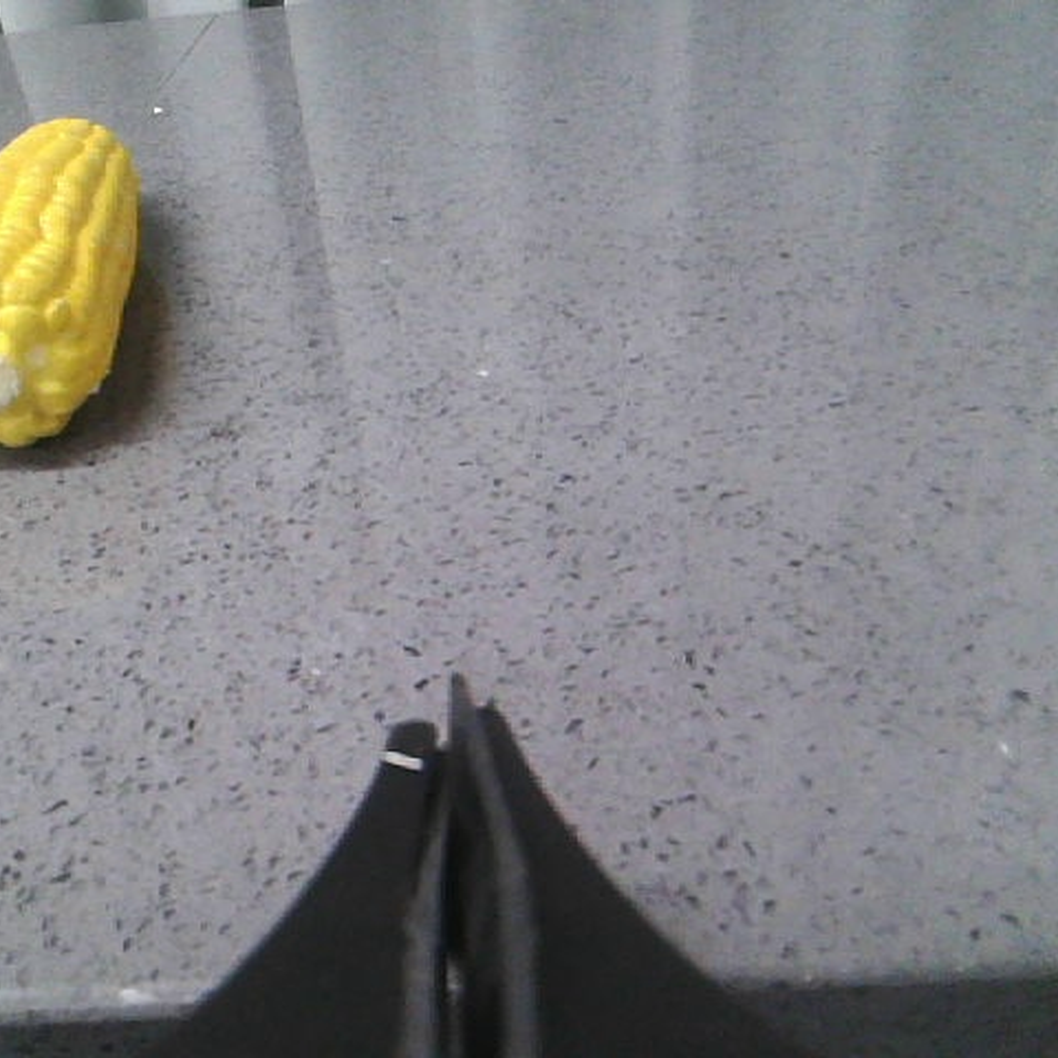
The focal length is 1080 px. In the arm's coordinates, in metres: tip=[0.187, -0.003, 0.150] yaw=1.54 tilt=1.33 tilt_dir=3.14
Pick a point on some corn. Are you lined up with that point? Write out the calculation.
Corn: at (3, 325)
Where the gripper would land if lowered straight down: (501, 1015)
Gap right in the picture ≈ -0.097 m
Gap up in the picture ≈ 0.142 m
Picture right, in the arm's axes = (cos(yaw), sin(yaw)) = (cos(1.54), sin(1.54)) = (0.031, 1.000)
Picture up, in the arm's axes = (-sin(yaw), cos(yaw)) = (-1.000, 0.031)
Move = gap right × picture right + gap up × picture up = -0.097 × (0.031, 1.000) + 0.142 × (-1.000, 0.031) = (-0.145, -0.093) m
Target = tip + move = (0.187, -0.003) + (-0.145, -0.093) = (0.042, -0.096) m
Distance to move = √((-0.145)² + (-0.093)²) = 0.172 m
Lined up (within 0.02 m)? 0.172 ≥ 0.02, so no
